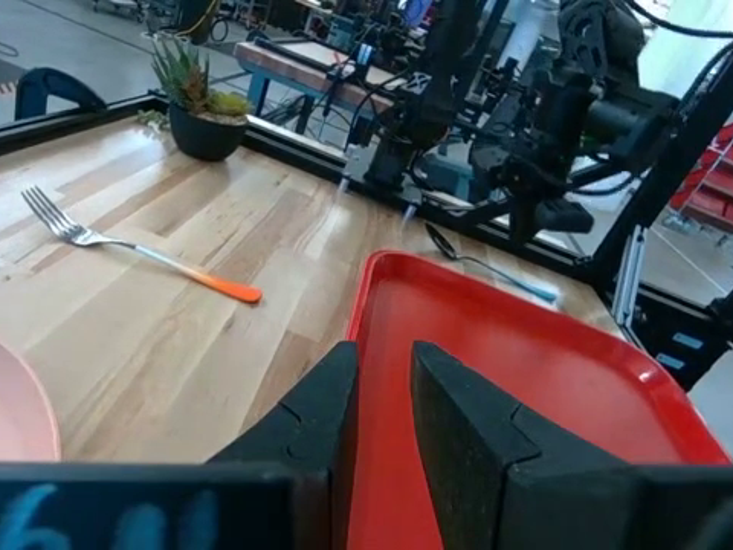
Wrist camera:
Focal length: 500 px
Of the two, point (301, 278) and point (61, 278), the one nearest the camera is point (61, 278).
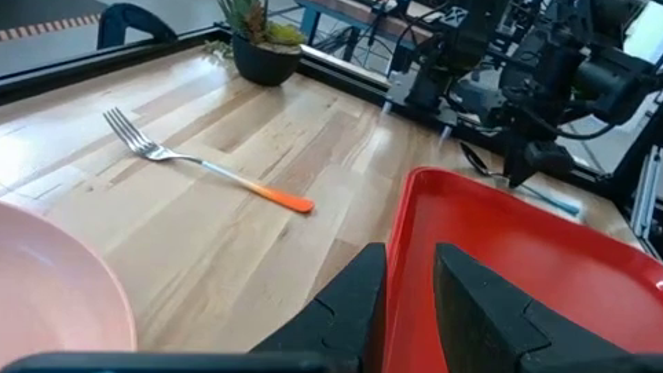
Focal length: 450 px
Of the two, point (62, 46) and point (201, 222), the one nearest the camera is point (201, 222).
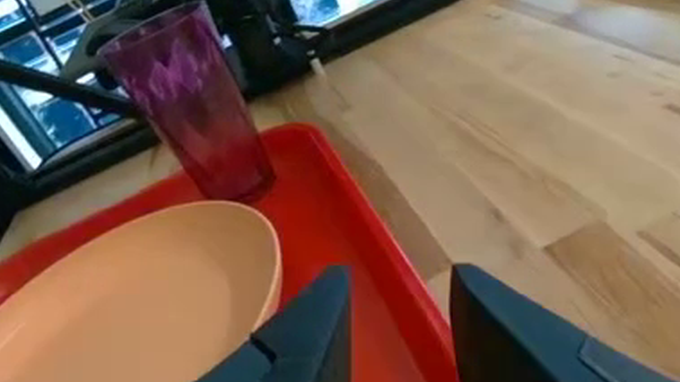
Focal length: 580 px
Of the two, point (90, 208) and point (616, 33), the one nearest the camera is point (616, 33).
